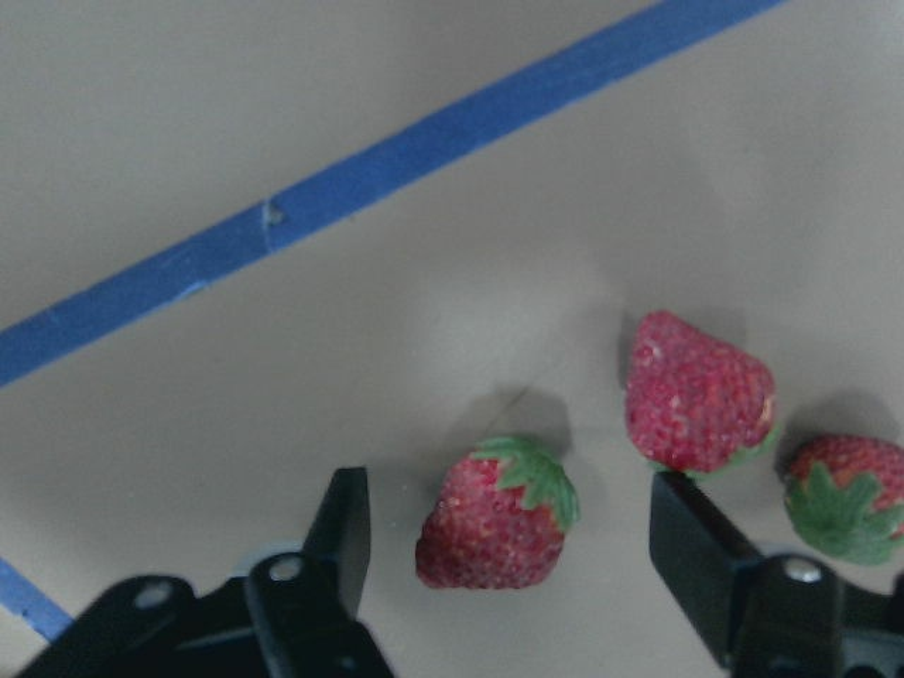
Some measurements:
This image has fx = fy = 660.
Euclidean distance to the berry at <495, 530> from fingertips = 22 millimeters
